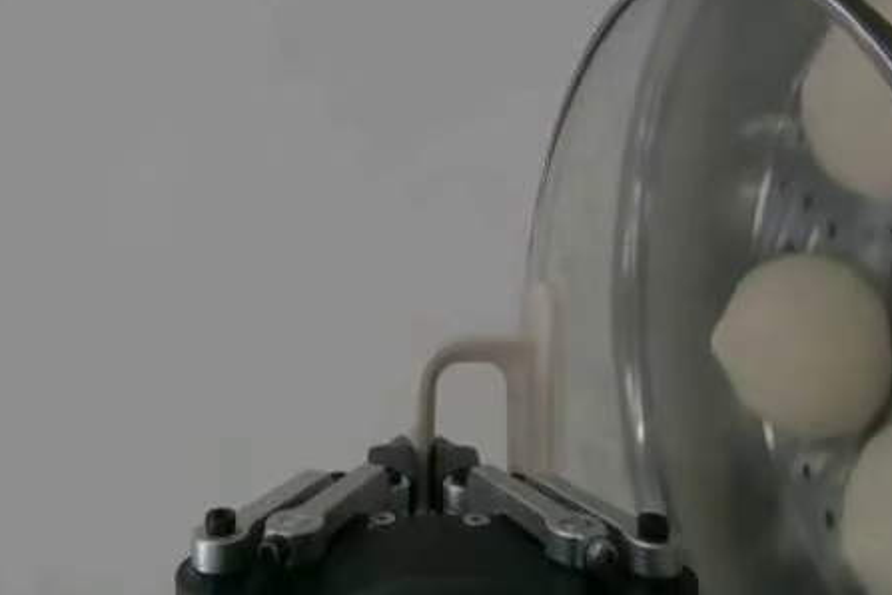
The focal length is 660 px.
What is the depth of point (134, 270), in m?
0.491
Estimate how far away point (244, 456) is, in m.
0.485
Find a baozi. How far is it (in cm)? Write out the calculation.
Position in the image: (803, 346)
Edge pixels: (768, 422), (853, 266)
Apparent span = sqrt((853 - 768)^2 + (422 - 266)^2) = 178 px
Physical span: about 6.5 cm
Distance = focal length * physical span / apparent span = 660 * 6.5 / 178 = 24.1 cm
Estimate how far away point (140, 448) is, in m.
0.487
